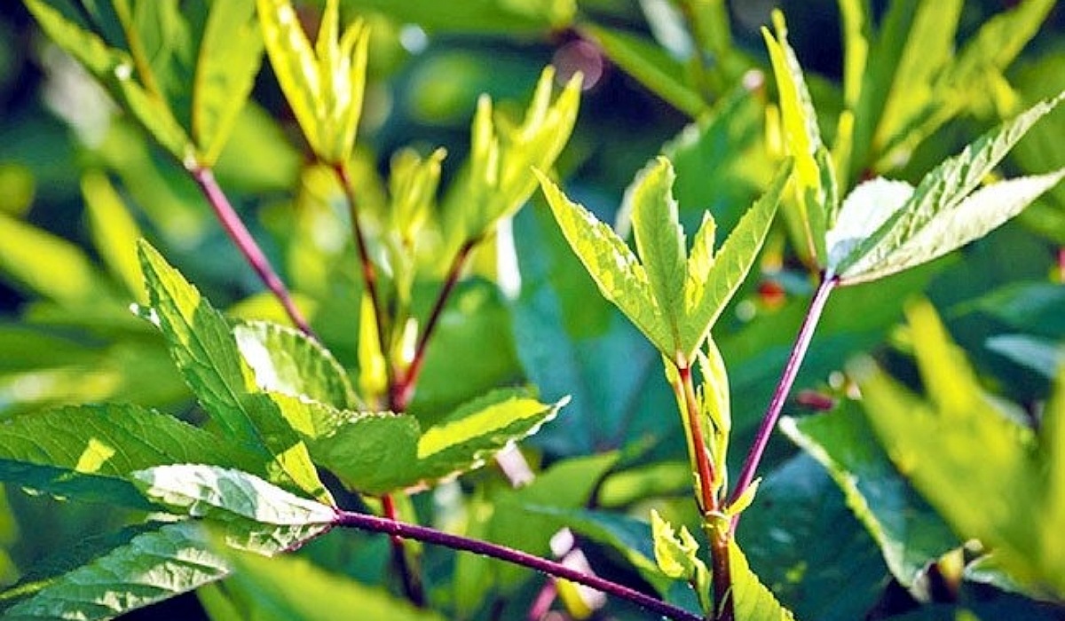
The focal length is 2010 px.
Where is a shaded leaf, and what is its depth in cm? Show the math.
Pixel: (874, 491)
Endpoints: (815, 417), (930, 562)
Apparent span = sqrt((930 - 815)^2 + (562 - 417)^2) = 185 px
Real span ≈ 5.4 cm
Depth = focal length * real span / apparent span = 2010 * 5.4 / 185 = 58.7 cm
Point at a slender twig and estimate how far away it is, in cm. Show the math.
Pixel: (782, 388)
Endpoints: (733, 526), (829, 279)
Apparent span = sqrt((829 - 733)^2 + (526 - 279)^2) = 265 px
Real span ≈ 7.0 cm
Depth = focal length * real span / apparent span = 2010 * 7.0 / 265 = 53.1 cm
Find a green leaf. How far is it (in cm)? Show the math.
Pixel: (224, 376)
Endpoints: (138, 248), (326, 502)
Apparent span = sqrt((326 - 138)^2 + (502 - 248)^2) = 316 px
Real span ≈ 8.2 cm
Depth = focal length * real span / apparent span = 2010 * 8.2 / 316 = 52.2 cm
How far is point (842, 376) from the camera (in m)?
0.696
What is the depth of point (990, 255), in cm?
73.0
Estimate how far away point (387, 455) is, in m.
0.531
